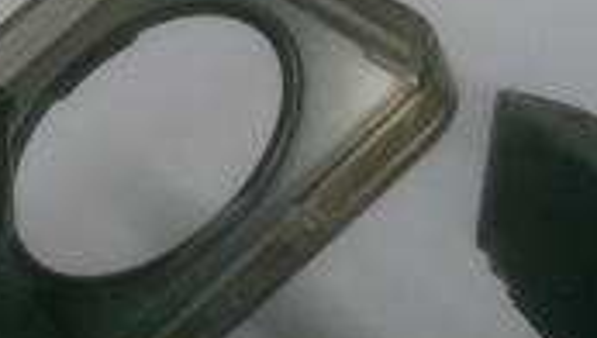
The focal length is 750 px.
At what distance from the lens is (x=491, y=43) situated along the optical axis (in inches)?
8.33

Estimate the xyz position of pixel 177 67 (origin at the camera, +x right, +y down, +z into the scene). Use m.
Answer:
(-0.038, -0.032, 0.229)

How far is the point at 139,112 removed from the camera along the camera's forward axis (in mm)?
220

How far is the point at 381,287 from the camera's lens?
0.174m

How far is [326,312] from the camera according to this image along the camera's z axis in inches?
6.82

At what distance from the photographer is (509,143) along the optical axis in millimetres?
101

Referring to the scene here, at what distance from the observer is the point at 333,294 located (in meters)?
0.176

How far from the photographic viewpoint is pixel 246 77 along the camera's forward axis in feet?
0.725

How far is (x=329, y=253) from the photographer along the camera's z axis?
18.2 centimetres

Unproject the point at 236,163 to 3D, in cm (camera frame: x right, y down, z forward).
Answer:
(-1.7, -0.2, 20.2)

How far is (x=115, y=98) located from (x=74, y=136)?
0.058ft

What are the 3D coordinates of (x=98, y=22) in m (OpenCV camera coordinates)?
(-0.040, -0.029, 0.143)

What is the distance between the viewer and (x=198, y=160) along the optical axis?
8.07 inches

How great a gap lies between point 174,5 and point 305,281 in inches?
2.91
